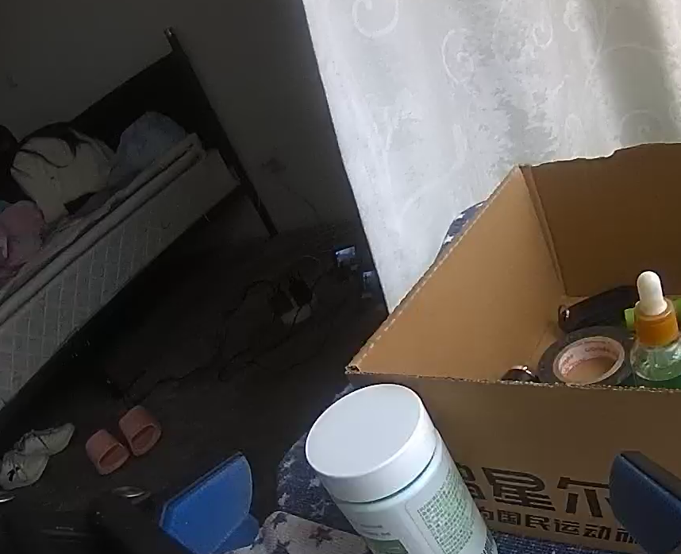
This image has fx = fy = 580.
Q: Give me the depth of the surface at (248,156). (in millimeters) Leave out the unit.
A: 2308
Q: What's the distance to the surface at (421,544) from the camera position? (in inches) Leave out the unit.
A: 9
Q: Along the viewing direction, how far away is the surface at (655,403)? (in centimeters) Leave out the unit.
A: 16
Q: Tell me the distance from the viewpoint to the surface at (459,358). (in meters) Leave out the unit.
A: 0.31
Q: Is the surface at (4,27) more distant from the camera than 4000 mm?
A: no
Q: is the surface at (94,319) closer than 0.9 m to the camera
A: no
